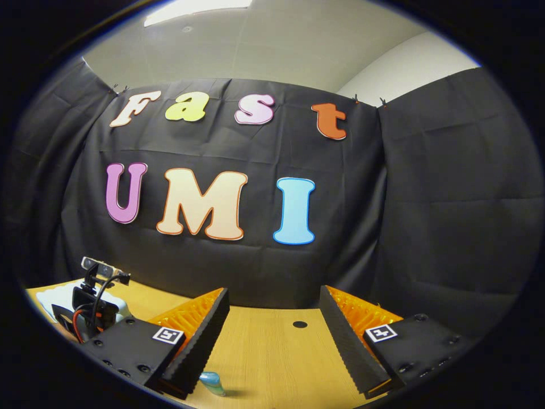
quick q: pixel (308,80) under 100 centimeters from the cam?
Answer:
No
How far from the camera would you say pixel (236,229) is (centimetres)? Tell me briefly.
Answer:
Maybe 73.5 centimeters.
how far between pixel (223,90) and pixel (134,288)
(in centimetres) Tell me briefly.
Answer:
About 128.6 centimeters, straight-line.
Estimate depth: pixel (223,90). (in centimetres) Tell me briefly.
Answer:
About 85.3 centimeters.
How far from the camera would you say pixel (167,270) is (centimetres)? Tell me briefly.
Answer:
66.2 centimeters.
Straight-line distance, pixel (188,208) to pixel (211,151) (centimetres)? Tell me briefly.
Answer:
About 30.3 centimeters.
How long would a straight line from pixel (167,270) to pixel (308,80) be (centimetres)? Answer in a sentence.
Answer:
They're about 292.8 centimeters apart.
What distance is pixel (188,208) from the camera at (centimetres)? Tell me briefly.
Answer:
About 70.9 centimeters from the camera.
